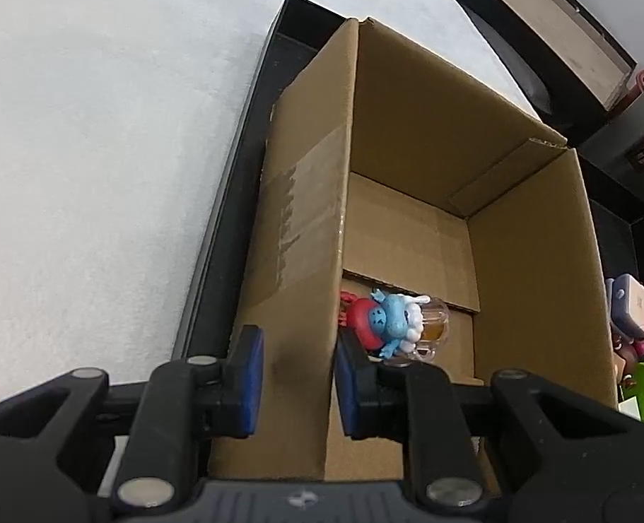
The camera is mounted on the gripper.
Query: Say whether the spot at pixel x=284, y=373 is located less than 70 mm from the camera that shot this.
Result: no
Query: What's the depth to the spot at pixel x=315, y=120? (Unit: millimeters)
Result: Around 205 mm.
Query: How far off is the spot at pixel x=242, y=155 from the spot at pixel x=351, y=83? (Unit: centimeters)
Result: Around 8.8 cm, point to point.
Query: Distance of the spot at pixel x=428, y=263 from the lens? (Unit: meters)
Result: 0.299 m.
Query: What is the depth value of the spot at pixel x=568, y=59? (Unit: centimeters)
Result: Somewhere near 65.3 cm.
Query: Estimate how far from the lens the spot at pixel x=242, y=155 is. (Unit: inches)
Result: 10.3 in.
